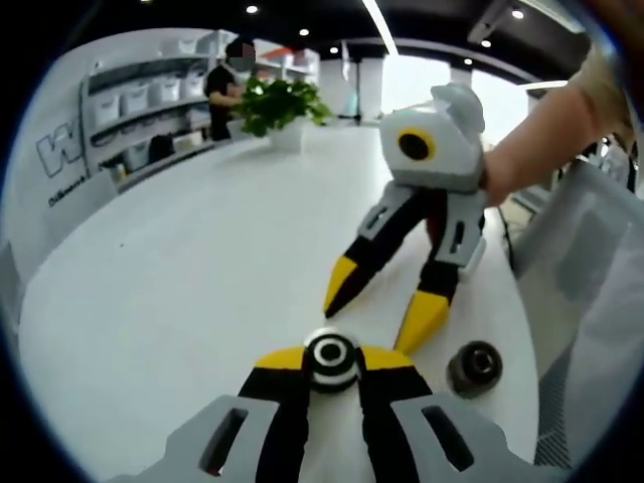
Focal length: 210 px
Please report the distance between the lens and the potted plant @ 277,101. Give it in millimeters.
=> 567
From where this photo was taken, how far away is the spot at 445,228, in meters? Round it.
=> 0.13
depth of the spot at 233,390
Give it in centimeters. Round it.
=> 11
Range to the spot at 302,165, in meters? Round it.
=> 0.53
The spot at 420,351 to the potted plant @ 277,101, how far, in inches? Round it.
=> 29
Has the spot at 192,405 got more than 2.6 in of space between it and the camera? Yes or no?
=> Yes
